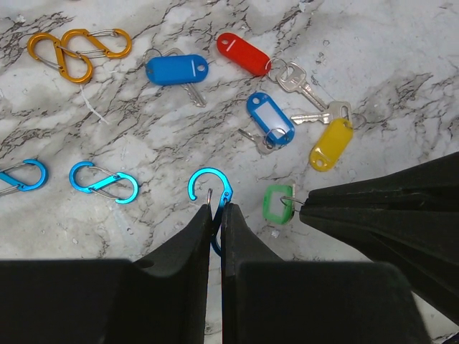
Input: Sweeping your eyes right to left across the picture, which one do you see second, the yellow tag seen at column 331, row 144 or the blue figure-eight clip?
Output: The blue figure-eight clip.
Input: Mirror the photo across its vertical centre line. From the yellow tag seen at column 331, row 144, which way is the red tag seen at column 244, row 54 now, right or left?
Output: Right.
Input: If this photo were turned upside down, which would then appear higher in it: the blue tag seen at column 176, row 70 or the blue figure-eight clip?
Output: The blue figure-eight clip.
